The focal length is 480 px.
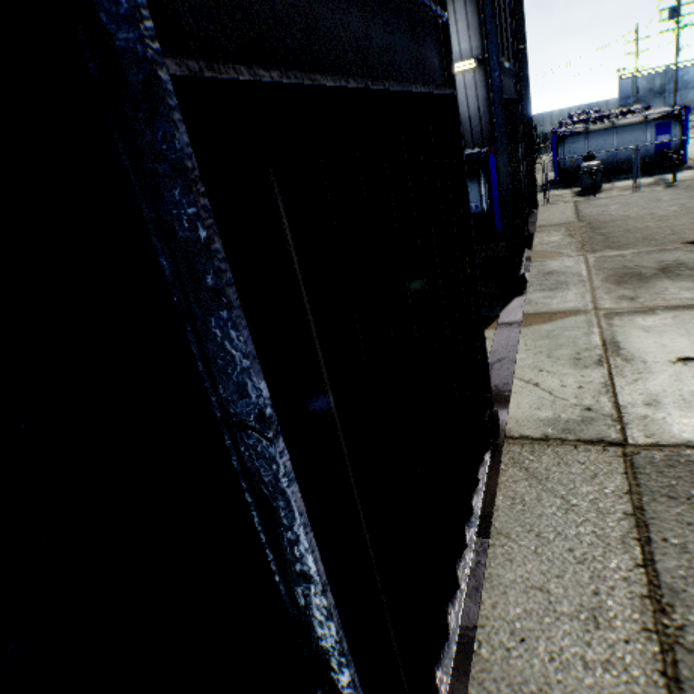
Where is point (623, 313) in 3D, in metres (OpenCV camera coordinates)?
(5.49, -0.66, 9.22)

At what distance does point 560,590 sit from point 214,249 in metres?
4.51

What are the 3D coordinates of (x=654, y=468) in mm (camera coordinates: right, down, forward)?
(3561, 1411, 5417)

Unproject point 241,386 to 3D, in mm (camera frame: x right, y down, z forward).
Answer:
(-355, 131, 1663)

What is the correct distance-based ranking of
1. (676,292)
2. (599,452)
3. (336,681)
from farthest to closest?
1. (676,292)
2. (599,452)
3. (336,681)

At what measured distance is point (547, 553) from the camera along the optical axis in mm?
4757

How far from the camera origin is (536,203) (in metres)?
20.0

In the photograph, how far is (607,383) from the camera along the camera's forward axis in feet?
23.6

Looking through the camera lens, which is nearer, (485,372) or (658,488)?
(658,488)

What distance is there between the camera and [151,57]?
1267 millimetres

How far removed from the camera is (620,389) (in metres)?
6.97

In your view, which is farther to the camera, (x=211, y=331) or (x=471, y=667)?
(x=471, y=667)

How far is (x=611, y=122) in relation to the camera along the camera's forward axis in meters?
26.5

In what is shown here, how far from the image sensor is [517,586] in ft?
14.8

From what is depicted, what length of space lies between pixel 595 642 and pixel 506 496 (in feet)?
5.98

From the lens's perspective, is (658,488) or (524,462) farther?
(524,462)

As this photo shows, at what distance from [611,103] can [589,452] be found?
75388 mm

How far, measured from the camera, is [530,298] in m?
11.0

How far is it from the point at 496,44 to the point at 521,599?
9843mm

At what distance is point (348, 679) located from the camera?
87.7 inches

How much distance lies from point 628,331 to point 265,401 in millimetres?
8734

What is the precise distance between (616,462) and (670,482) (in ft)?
1.94

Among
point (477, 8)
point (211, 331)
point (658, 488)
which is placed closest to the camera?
point (211, 331)
